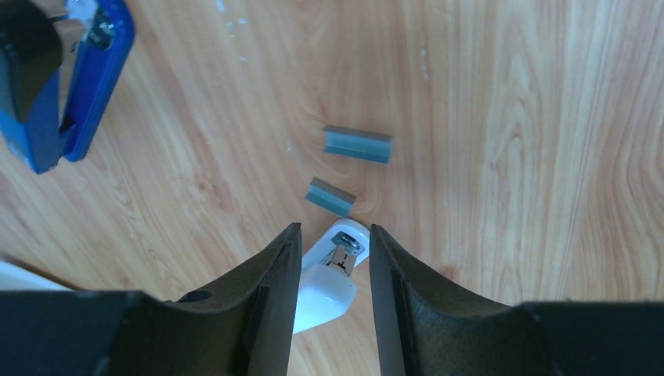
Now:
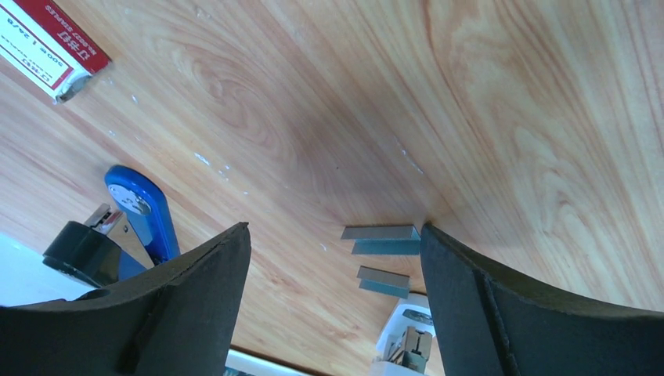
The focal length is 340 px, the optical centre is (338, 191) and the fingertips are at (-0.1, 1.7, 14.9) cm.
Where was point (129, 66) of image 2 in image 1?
out of view
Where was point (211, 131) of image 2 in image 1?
out of view
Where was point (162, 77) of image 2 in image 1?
out of view
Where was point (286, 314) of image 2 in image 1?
[187, 238]
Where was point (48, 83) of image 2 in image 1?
out of view
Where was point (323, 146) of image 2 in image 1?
[358, 24]
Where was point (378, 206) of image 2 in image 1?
[369, 107]
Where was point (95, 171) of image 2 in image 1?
out of view
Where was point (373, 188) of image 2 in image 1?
[377, 85]
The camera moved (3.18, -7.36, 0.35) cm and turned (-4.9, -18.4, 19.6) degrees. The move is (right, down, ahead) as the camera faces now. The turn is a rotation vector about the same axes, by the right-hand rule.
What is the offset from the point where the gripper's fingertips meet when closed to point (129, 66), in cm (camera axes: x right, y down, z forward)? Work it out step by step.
Match in image 1: out of view, so can't triangulate
Depth by eye ≈ 13.3 cm
Right of the camera ≈ -8.3 cm
Down from the camera ≈ -5.0 cm
From the fingertips = (right, down, depth) - fingertips = (-8.3, -5.0, 13.3) - (-0.1, 1.7, 14.9) = (-8.2, -6.7, -1.6) cm
Between the fingers? no
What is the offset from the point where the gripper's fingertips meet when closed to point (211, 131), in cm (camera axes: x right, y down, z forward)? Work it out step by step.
Match in image 1: out of view, so can't triangulate
Depth by eye ≈ 14.7 cm
Right of the camera = (x - centre x) × depth / focal length = (211 - 338) × 14.7 / 340 = -5.5 cm
Down from the camera = (y - centre y) × depth / focal length = (131 - 191) × 14.7 / 340 = -2.6 cm
From the fingertips = (right, down, depth) - fingertips = (-5.5, -2.6, 14.7) - (-0.1, 1.7, 14.9) = (-5.4, -4.3, -0.2) cm
Between the fingers? no
